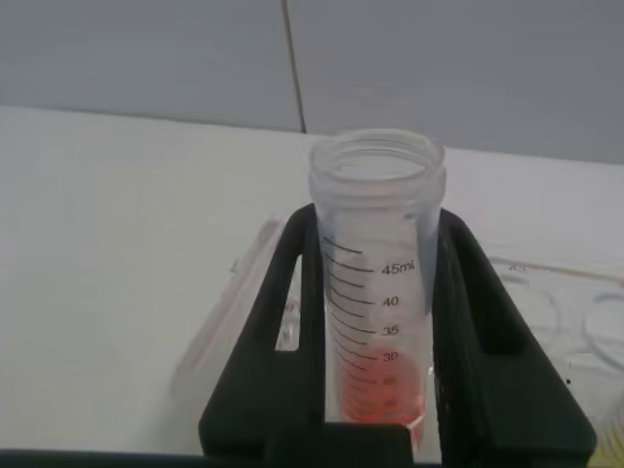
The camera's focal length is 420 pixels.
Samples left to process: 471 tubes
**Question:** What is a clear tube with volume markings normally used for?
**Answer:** Holding and measuring liquids

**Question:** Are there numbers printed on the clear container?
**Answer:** Yes, the clear container has numbers printed on its side.

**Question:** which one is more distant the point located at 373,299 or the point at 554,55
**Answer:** point at 554,55

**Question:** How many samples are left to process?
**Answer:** There are 471 tubes left to process.

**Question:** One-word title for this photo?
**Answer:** Tube

